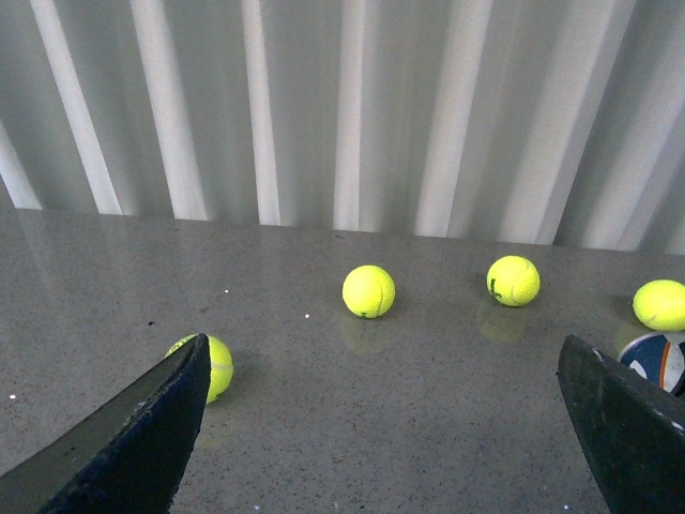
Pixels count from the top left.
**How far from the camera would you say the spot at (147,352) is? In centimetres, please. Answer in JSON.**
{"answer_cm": 48.6}

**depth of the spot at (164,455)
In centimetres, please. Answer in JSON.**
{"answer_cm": 8.0}

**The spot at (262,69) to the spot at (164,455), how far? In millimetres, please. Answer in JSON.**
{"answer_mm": 637}

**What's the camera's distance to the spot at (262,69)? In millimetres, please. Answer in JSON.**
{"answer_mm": 624}

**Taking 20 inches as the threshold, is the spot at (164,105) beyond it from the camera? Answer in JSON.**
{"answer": true}

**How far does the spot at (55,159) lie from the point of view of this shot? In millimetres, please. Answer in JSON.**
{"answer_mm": 755}

